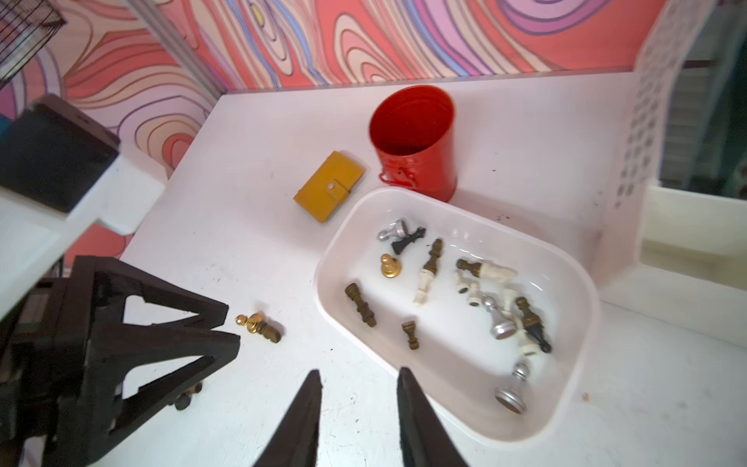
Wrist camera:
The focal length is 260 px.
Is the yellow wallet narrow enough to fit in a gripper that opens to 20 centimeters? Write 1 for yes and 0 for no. 1
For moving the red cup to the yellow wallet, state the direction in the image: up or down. down
